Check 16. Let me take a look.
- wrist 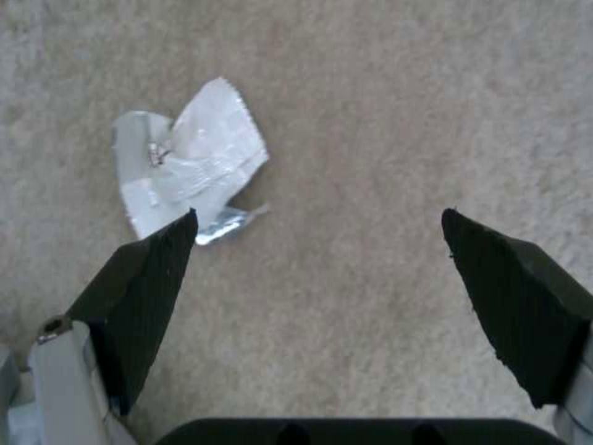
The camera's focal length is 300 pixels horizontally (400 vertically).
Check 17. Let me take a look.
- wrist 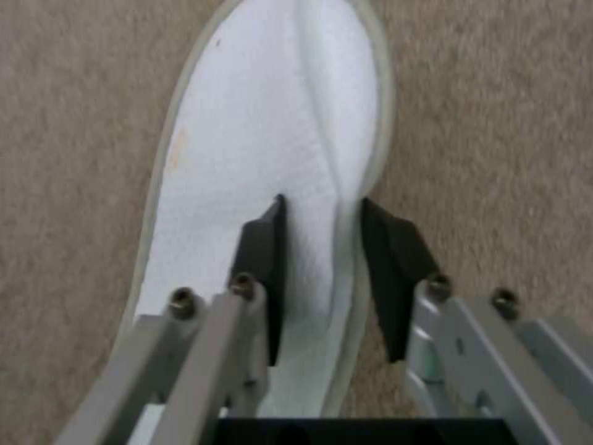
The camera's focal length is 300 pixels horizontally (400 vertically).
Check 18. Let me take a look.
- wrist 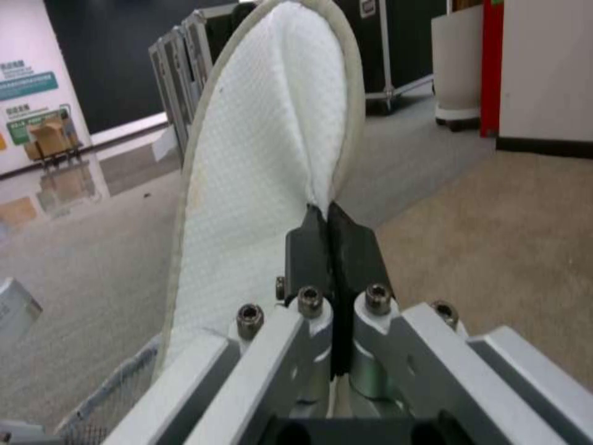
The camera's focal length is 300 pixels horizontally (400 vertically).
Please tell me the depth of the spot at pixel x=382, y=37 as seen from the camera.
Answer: 2.166 m
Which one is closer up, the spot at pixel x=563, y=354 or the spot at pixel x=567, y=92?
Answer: the spot at pixel x=563, y=354
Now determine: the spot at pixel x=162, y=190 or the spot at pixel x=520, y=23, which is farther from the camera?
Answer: the spot at pixel x=162, y=190
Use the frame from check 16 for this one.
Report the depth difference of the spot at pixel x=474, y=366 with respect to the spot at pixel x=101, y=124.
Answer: 0.045 m
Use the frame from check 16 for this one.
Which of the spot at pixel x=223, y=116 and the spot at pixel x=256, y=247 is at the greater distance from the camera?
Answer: the spot at pixel x=256, y=247
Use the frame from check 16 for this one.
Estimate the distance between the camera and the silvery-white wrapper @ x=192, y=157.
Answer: 0.165 m
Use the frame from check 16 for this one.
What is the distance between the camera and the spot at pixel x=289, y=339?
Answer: 0.206 m
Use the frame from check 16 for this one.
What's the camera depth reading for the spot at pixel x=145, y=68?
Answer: 0.173 m
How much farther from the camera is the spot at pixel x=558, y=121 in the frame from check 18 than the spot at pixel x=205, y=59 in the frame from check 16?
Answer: 0.958 m
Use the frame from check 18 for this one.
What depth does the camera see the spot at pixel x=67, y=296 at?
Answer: 1.240 m
